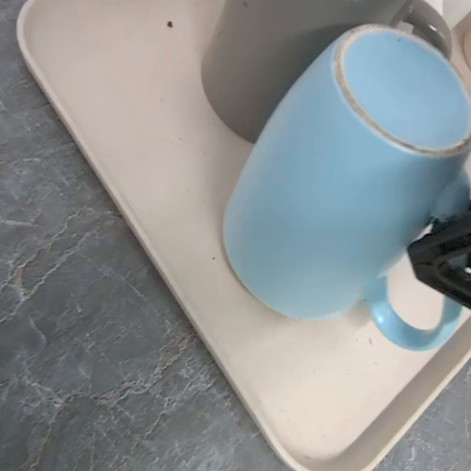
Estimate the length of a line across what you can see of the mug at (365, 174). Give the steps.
True size ≈ 11.6 cm
Opposite edges: (327, 318), (404, 33)
Apparent size = √((404 - 327)² + (318 - 33)²) = 295 px
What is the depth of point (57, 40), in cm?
25.4
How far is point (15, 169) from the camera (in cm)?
22.5
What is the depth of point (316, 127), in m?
0.172
